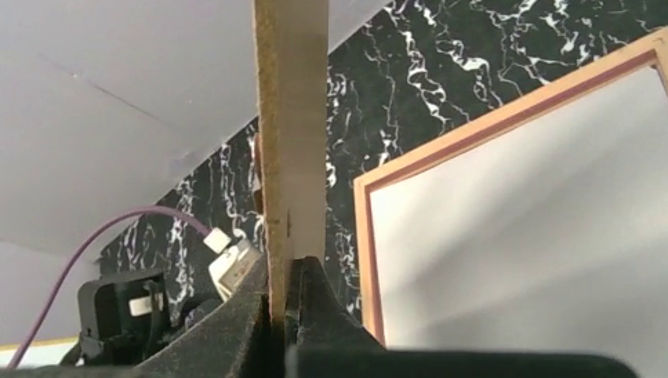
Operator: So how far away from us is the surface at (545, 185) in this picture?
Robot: 20.9 in
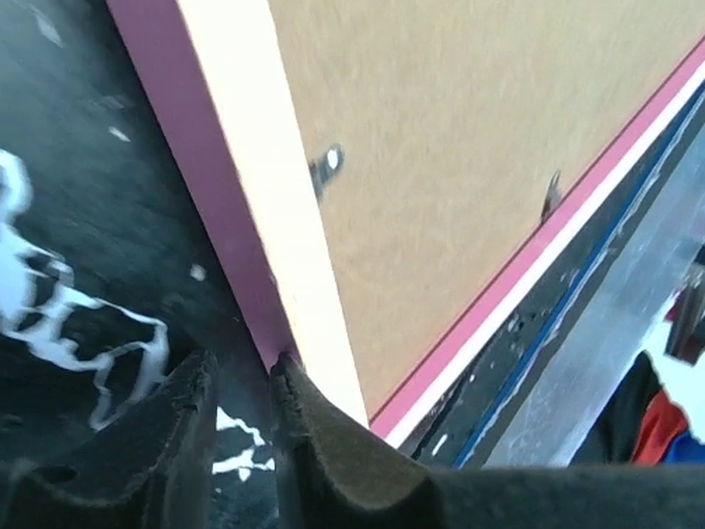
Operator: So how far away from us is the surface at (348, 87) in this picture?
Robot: 5.4 in
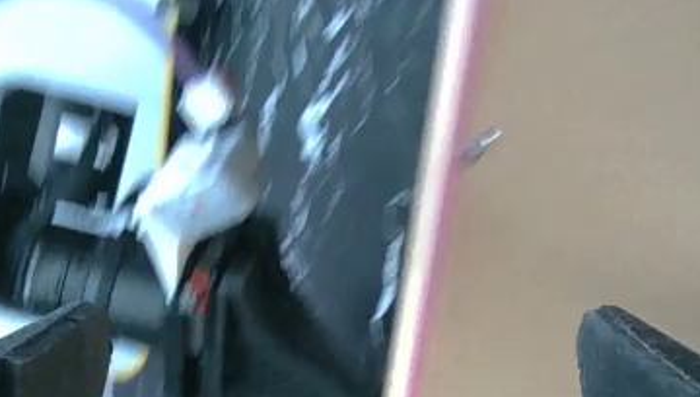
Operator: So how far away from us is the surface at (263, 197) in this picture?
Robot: 21.6 in
